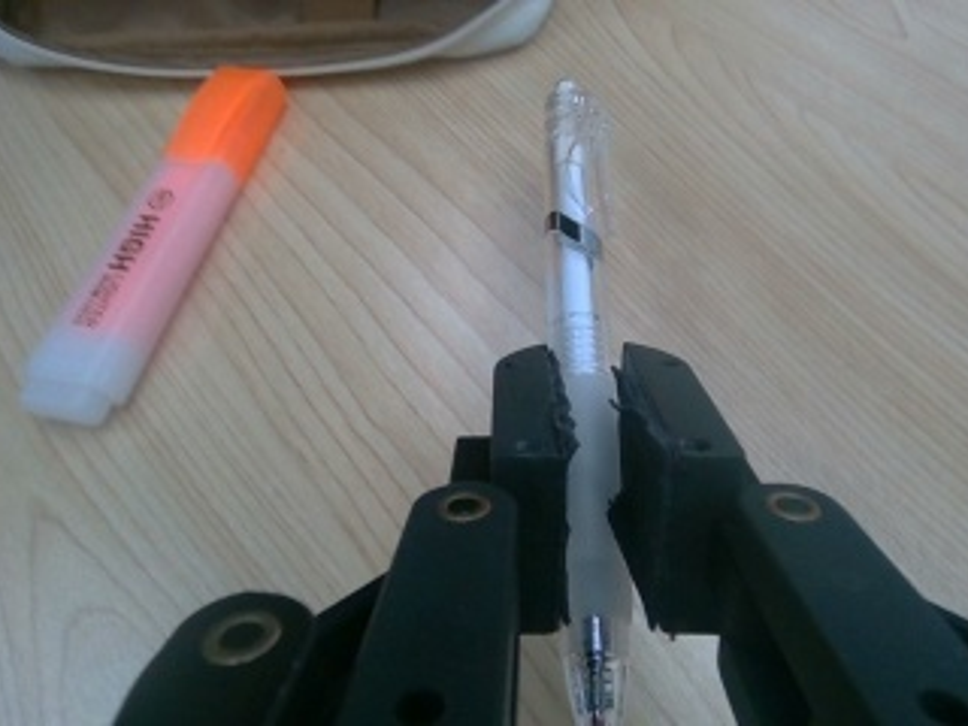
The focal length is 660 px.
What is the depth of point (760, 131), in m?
0.197
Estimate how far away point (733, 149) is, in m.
0.194
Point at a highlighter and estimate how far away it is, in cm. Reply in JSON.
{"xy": [89, 355], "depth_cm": 15.9}
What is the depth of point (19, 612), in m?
0.145
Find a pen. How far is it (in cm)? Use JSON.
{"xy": [576, 113], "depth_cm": 14.5}
